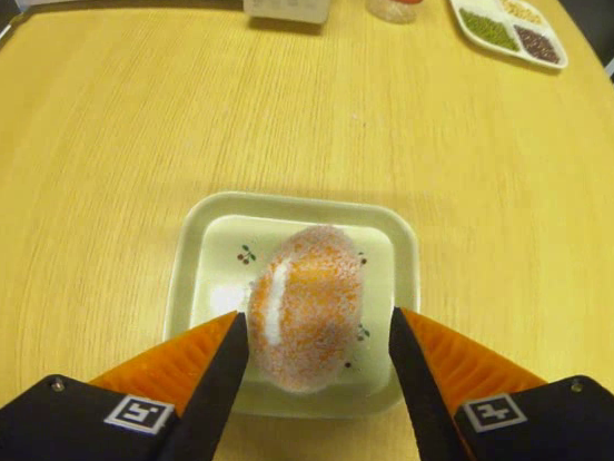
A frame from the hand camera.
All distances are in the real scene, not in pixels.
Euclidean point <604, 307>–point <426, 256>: 19.0 centimeters
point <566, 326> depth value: 22.5 centimeters
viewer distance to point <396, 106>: 27.5 centimeters
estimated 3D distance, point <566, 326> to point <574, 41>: 46.8 centimeters
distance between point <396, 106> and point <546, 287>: 21.1 centimeters
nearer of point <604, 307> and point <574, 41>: Point <604, 307>
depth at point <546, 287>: 23.4 centimeters
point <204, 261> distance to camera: 22.3 centimeters
